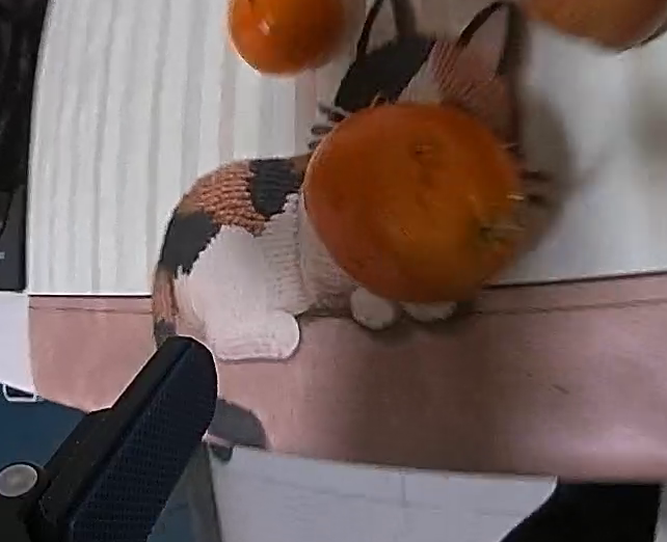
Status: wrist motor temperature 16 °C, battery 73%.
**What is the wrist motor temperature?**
16 °C

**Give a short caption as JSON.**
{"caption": "Orange fruit-like objects around a knitted calico cat"}

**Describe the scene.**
A round orange fruit covers the face of a knitted cat with white, black and orange-brown patches. The cat lies over a white ribbed surface and a pink strip, with more round orange items near the top edge. A dark gripper finger reaches in from the lower left.

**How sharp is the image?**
Soft and slightly blurry

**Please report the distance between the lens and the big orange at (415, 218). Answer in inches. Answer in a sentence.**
I'd estimate 9.8 inches.

